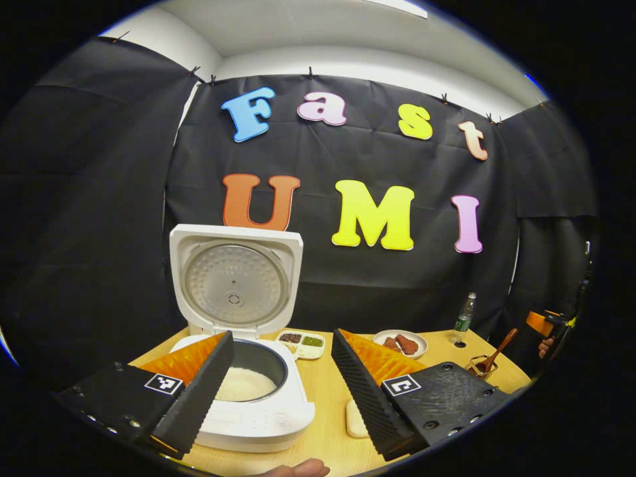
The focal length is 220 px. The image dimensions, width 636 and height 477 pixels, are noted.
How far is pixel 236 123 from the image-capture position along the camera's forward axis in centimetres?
79.5

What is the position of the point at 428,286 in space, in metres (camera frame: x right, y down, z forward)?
(0.491, 0.234, 0.819)

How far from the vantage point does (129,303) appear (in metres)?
0.541

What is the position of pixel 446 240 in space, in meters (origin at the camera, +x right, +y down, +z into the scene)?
(0.573, 0.006, 0.816)

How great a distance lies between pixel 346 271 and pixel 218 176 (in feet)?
2.304

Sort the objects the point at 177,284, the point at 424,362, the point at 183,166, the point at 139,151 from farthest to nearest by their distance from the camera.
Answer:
the point at 183,166 → the point at 139,151 → the point at 424,362 → the point at 177,284

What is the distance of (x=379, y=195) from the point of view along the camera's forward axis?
842mm

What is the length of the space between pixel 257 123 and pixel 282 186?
382 millimetres

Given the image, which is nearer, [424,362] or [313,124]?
[424,362]

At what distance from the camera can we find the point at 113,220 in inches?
19.17

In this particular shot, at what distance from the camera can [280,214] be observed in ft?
2.674

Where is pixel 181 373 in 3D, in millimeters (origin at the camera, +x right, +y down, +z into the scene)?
(-66, 78, 68)

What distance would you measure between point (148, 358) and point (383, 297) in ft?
2.838

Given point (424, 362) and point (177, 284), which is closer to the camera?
point (177, 284)

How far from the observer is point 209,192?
0.783 m

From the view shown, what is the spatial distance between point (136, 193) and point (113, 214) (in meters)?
0.142

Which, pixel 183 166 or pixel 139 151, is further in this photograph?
pixel 183 166

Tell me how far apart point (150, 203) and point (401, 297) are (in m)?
1.140

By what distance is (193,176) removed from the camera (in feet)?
2.514

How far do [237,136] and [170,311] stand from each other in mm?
968

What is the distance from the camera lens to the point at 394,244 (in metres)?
0.834

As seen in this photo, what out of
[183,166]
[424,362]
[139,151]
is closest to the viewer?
[424,362]

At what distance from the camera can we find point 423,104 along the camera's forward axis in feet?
2.694
